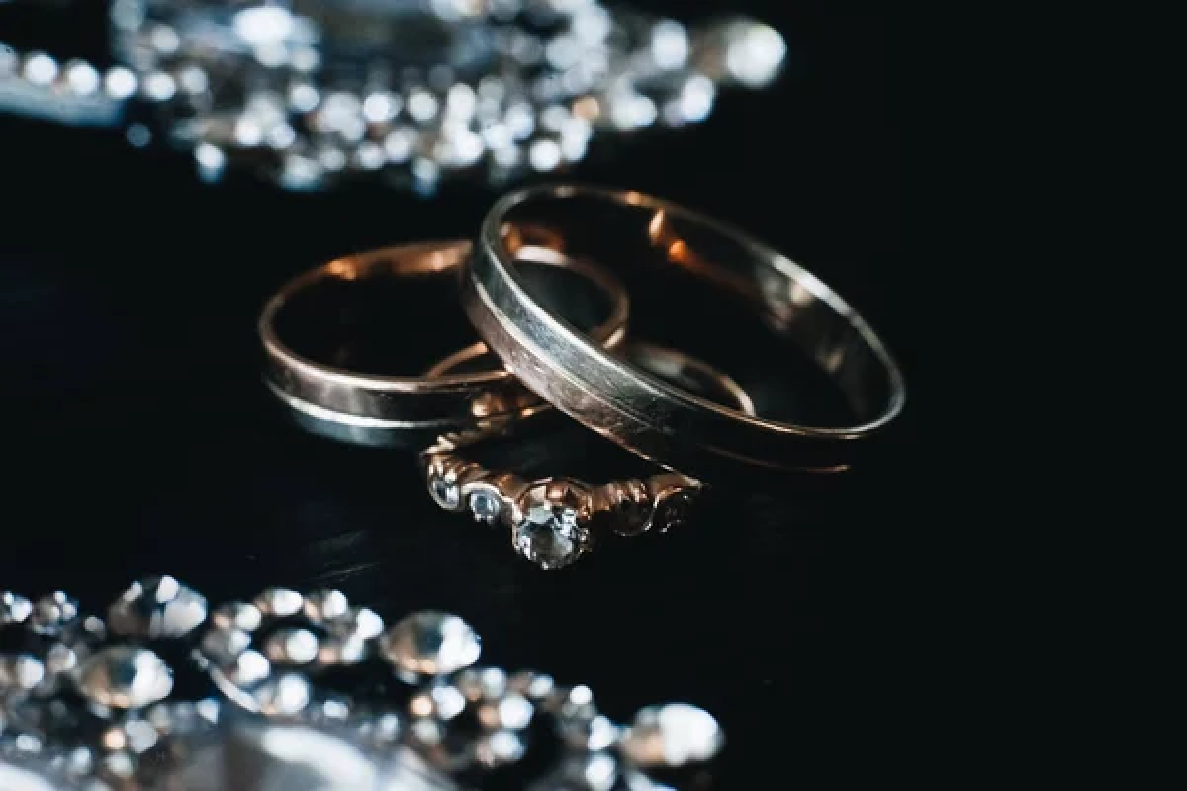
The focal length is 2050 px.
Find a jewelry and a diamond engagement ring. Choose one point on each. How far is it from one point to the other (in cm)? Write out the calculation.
Jewelry: at (636, 388), depth ≈ 9.8 cm
Diamond engagement ring: at (576, 503), depth ≈ 9.8 cm
Gap in the image plane ≈ 0.6 cm
Depth gap = 9.8 - 9.8 = 0.0 cm
Straight-line distance = sqrt(gap in the image plane^2 + depth gap^2) = sqrt(0.6^2 + 0.0^2) = 0.6 cm
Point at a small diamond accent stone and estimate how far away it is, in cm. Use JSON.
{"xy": [430, 645], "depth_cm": 9.4}
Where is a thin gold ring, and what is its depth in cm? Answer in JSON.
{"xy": [412, 392], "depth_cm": 10.6}
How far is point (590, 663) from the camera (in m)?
0.095
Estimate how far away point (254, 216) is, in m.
0.128
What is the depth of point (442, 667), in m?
0.093
